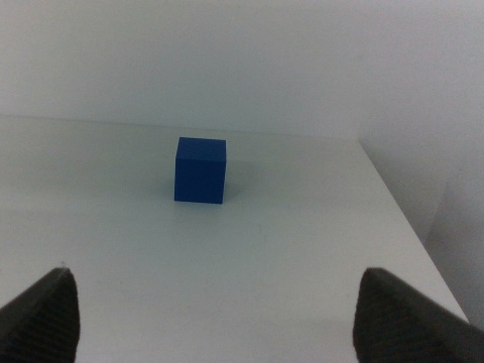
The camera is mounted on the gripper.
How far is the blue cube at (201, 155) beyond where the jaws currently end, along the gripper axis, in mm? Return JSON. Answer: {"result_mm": 338}
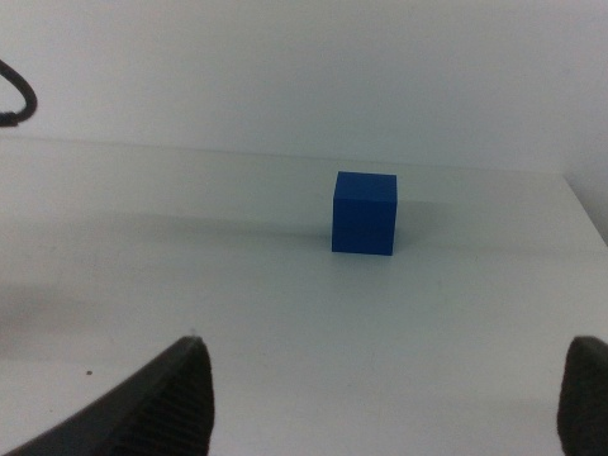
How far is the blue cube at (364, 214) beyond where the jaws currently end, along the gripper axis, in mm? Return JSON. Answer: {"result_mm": 333}
